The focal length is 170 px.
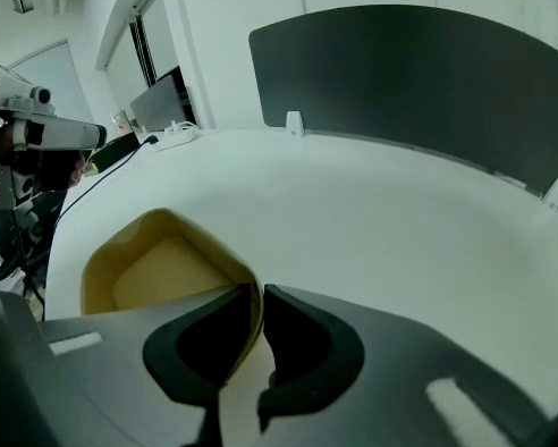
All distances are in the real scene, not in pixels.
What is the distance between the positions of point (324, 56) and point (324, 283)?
360mm

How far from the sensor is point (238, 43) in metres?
0.34

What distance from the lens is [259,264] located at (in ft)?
0.52

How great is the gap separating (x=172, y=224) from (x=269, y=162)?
19.8cm

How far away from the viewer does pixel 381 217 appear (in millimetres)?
181

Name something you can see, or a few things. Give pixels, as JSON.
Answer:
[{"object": "dark panel", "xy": [438, 85]}, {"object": "thin yellow wall", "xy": [253, 305]}]

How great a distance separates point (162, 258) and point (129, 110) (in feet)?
7.16

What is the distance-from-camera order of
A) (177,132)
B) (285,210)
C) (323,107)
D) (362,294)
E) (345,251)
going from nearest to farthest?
(362,294)
(345,251)
(285,210)
(323,107)
(177,132)

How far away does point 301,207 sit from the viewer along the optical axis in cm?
20.6

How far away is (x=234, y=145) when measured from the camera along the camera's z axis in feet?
1.23

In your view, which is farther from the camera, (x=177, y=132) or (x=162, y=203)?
(x=177, y=132)

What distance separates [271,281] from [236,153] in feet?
0.95

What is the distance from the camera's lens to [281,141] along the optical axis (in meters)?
0.36

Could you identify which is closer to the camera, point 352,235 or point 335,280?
point 335,280

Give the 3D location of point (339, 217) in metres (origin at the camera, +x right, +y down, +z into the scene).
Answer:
(0.068, -0.006, 0.189)

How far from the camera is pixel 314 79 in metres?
0.27

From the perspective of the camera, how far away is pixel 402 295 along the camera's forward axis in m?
0.12

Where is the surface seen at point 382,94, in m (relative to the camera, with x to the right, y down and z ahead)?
(0.188, -0.215, 0.229)
